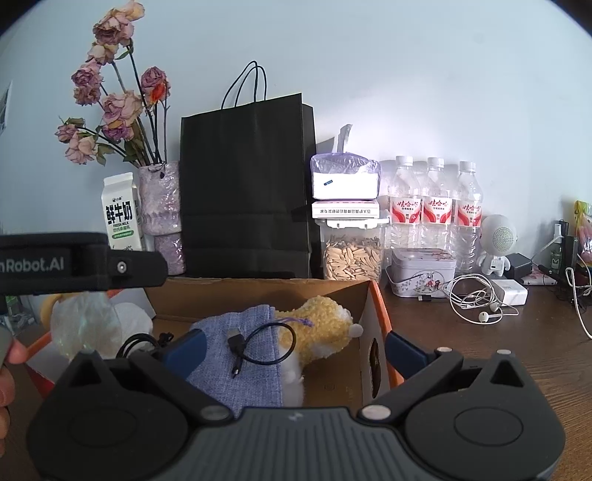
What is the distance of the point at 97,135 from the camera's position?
0.422 m

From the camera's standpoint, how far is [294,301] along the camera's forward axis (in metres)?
0.331

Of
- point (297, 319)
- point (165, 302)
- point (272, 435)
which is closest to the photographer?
point (272, 435)

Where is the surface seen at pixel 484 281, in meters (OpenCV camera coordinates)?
(0.314, 0.025, 0.383)

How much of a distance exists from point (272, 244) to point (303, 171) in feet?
0.444

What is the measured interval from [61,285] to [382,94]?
0.558 m

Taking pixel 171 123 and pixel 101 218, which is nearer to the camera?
pixel 171 123

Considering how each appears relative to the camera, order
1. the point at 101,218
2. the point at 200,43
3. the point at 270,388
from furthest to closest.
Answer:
the point at 101,218
the point at 200,43
the point at 270,388

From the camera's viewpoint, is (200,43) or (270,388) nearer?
(270,388)

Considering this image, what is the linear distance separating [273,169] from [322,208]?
11.4cm

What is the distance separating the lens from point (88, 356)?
0.069m

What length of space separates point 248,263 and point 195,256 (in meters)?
0.121

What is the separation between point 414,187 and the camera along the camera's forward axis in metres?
0.462

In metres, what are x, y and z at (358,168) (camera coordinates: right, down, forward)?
(0.091, -0.145, 0.380)

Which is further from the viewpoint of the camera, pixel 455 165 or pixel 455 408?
pixel 455 165

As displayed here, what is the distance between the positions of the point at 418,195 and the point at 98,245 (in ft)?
1.617

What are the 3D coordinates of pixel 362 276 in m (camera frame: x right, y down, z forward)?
(0.107, 0.016, 0.446)

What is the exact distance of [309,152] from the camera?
16.69 inches

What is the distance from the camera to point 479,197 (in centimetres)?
41.8

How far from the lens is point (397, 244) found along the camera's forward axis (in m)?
0.476

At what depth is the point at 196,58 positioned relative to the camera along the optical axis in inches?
18.82

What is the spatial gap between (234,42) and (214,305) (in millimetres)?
563

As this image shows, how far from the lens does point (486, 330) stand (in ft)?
0.992
